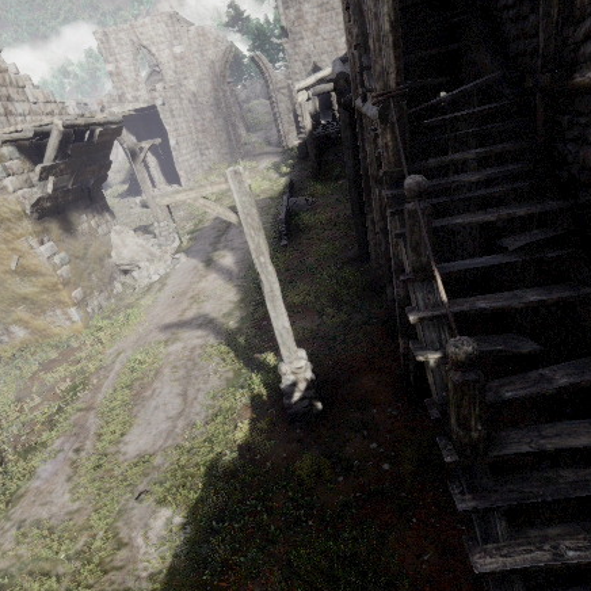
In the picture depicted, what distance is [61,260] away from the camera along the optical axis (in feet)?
48.7

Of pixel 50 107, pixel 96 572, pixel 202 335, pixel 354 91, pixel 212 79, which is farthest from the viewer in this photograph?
pixel 212 79

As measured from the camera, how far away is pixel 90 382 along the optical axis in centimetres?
1186

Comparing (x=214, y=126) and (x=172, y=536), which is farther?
(x=214, y=126)

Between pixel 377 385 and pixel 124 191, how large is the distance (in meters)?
38.3

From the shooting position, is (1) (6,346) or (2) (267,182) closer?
(1) (6,346)

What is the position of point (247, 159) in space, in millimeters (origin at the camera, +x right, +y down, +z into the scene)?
(-3706, -10730, 35580)

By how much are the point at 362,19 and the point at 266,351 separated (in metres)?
7.30

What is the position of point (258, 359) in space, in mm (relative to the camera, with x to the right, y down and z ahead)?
(-884, 1601, 10606)

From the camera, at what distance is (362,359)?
983 cm

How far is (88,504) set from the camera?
7784mm

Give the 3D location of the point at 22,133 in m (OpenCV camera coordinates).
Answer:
(-8.53, -5.04, 14.53)

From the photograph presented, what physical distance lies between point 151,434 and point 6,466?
3.80m

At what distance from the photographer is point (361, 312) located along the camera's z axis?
11.6m

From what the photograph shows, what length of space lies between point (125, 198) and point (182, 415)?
3151 centimetres

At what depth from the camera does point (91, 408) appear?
34.7 ft

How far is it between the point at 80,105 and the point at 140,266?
28072 millimetres

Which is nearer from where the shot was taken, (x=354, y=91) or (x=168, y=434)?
(x=168, y=434)

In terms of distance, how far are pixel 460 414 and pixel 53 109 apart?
60.8 ft

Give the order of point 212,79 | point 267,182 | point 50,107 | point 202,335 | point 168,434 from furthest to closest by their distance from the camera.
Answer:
point 212,79, point 267,182, point 50,107, point 202,335, point 168,434

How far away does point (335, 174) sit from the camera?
82.1 feet

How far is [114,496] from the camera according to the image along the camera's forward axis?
7669 mm

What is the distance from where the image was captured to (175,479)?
25.5 ft
